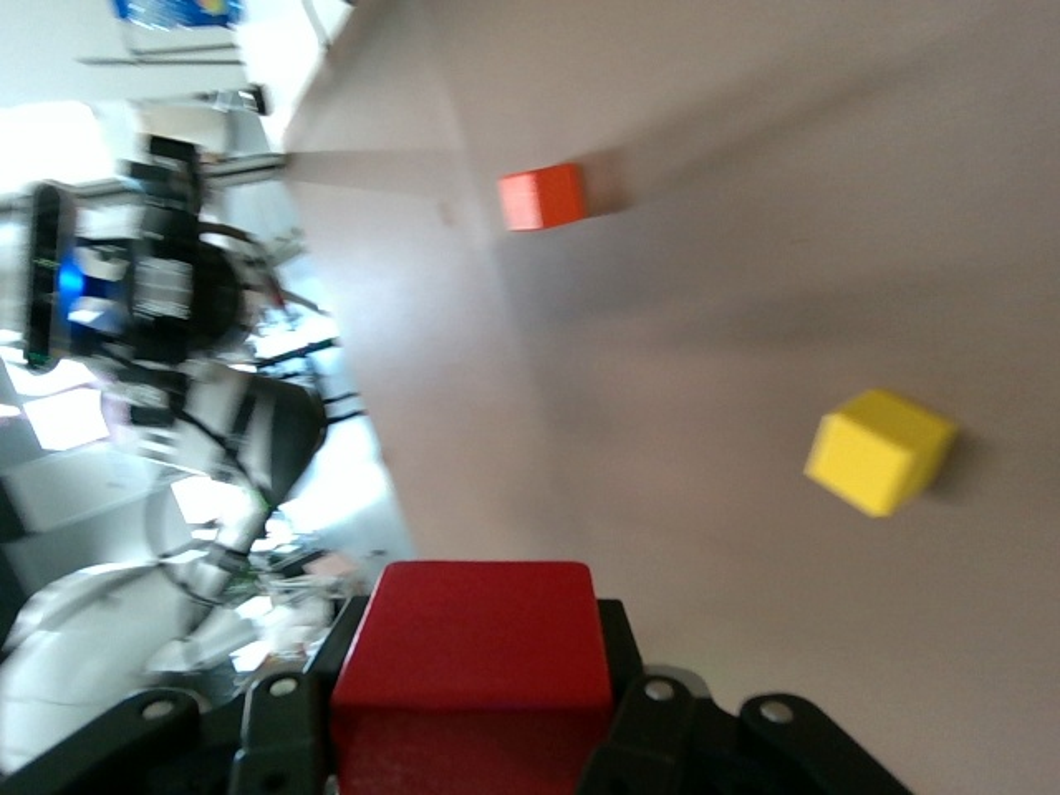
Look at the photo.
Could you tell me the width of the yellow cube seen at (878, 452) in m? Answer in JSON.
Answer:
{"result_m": 0.078}
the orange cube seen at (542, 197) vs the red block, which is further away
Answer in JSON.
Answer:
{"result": "orange cube"}
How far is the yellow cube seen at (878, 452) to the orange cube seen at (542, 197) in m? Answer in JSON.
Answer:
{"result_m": 0.335}
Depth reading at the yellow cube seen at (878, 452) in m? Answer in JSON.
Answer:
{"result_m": 0.350}
